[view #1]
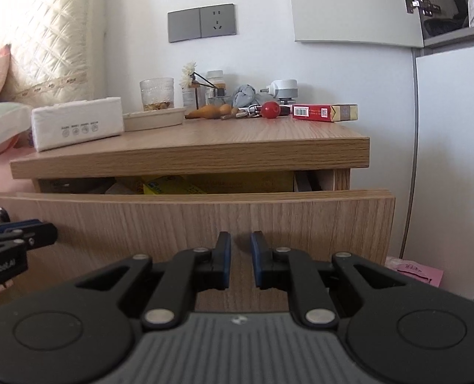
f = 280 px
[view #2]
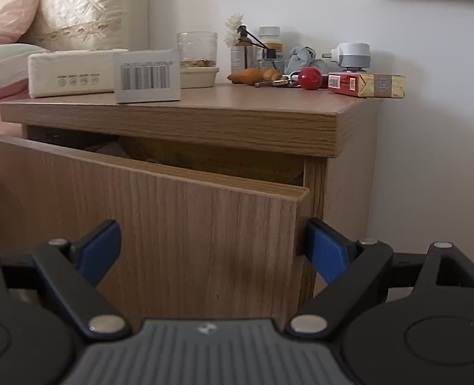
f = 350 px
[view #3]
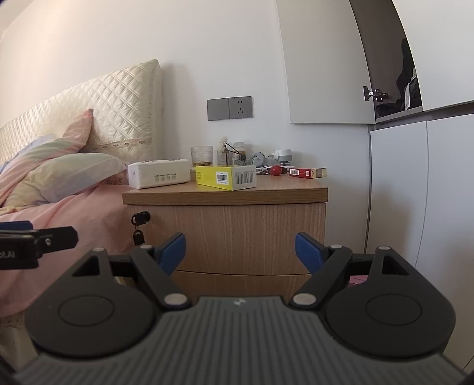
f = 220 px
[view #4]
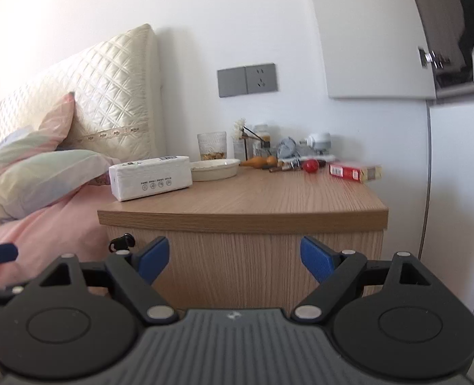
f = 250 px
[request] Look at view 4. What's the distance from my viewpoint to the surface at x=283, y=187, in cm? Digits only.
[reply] 39.0
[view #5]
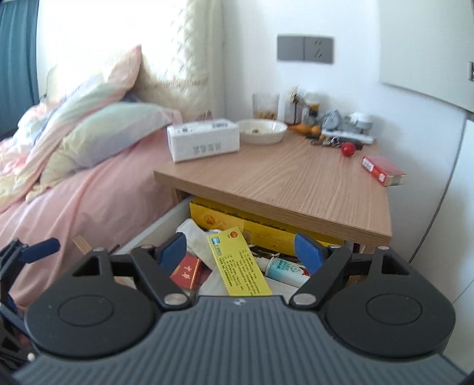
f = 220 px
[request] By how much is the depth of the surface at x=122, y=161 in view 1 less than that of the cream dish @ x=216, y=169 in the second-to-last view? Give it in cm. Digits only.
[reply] 26.5
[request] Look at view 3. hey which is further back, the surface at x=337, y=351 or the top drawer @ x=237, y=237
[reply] top drawer @ x=237, y=237
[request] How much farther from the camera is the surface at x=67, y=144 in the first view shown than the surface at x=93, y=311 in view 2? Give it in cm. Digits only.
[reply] 25.4
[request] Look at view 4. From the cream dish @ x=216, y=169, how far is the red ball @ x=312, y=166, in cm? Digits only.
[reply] 18.9
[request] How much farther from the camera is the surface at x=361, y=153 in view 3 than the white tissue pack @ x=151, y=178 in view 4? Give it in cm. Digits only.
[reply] 37.3
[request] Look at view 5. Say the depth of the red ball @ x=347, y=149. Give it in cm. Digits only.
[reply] 42.4
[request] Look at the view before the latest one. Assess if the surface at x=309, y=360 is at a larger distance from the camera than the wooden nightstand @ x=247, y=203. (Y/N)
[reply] N.
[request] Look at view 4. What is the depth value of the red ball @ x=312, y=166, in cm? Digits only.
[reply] 47.7
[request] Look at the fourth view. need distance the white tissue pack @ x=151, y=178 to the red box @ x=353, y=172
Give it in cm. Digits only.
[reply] 33.0
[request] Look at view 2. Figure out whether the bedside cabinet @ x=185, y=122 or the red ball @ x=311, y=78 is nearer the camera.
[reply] bedside cabinet
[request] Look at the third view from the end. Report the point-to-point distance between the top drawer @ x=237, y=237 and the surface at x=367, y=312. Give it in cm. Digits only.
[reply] 35.8
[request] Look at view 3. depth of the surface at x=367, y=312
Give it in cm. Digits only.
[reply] 4.5
